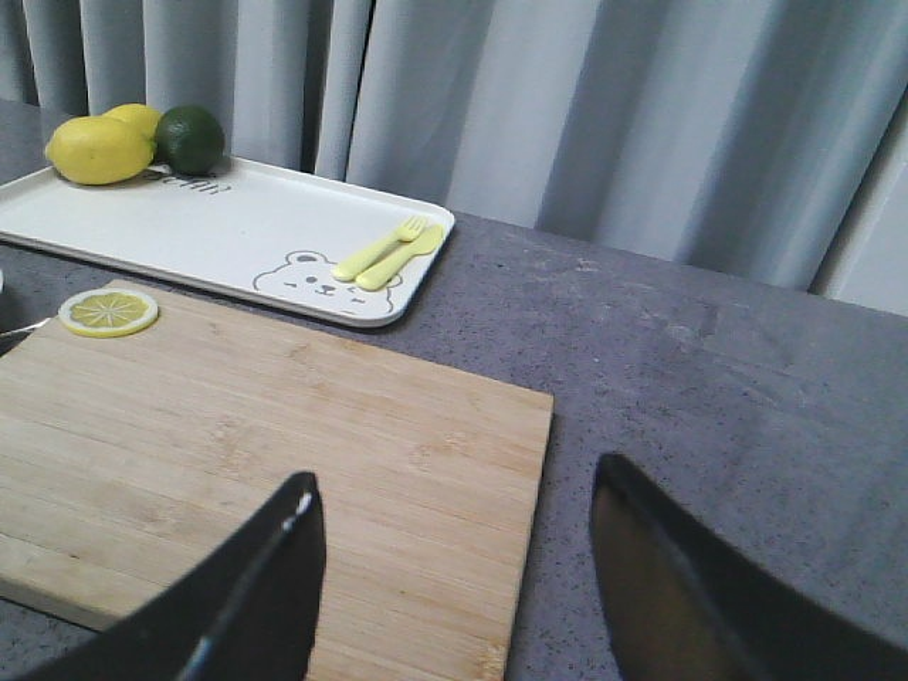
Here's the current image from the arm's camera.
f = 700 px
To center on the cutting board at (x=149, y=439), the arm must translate left.
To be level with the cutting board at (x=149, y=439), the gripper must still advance 230mm.
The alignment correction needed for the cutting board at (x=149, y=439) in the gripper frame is 165mm left and 118mm down.
